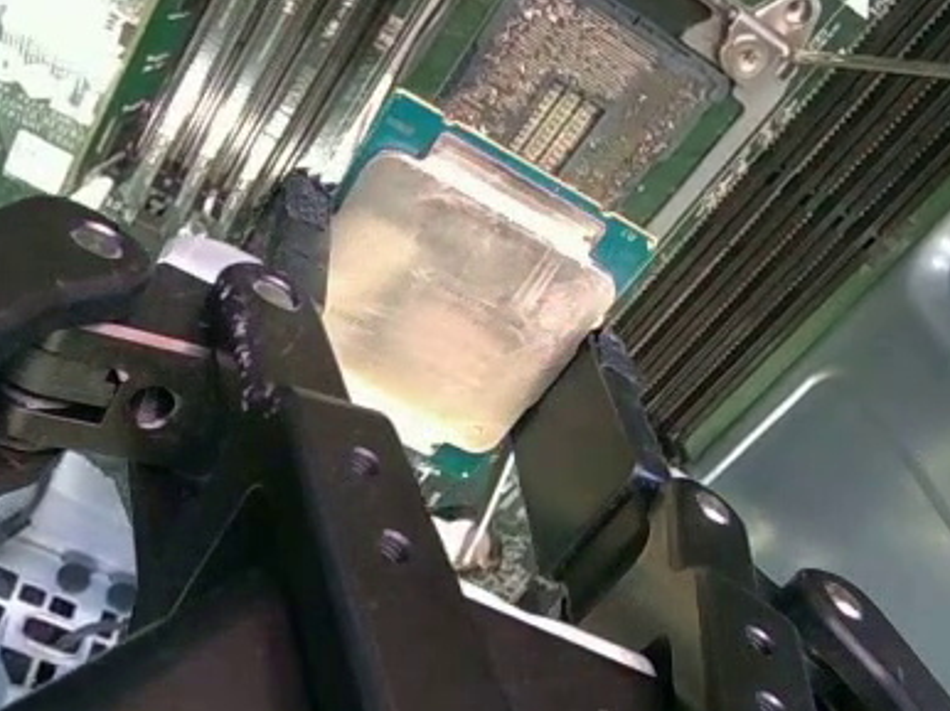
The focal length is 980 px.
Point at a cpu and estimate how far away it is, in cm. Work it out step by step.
Location: (461, 296)
Edge pixels: (333, 226), (566, 364)
Size in the image = sqrt((566 - 333)**2 + (364 - 226)**2) = 271 px
Physical size ~ 4.1 cm
Distance = focal length * physical size / size in the image = 980 * 4.1 / 271 = 14.8 cm
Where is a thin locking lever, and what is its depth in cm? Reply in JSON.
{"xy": [948, 70], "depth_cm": 19.3}
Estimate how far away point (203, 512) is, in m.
0.10
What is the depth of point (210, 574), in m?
0.09
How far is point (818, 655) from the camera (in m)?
0.10
